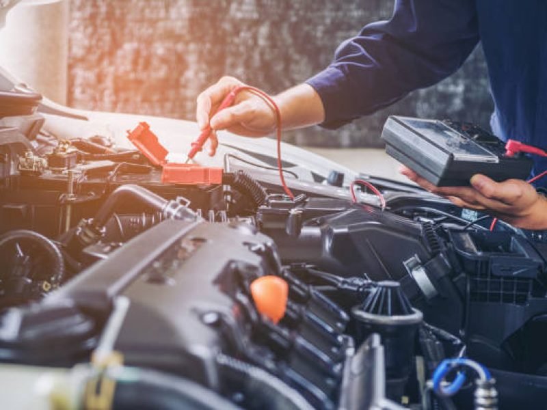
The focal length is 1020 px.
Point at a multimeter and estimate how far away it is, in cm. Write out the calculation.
Pixel: (451, 151)
Endpoints: (381, 134), (530, 170)
Apparent size = √((530 - 381)² + (170 - 134)²) = 153 px
Actual size ≈ 16.0 cm
Depth = focal length · actual size / apparent size = 1020 · 16.0 / 153 = 106.7 cm
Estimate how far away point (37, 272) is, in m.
0.952
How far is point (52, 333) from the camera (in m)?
0.702
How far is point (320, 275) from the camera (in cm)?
100.4
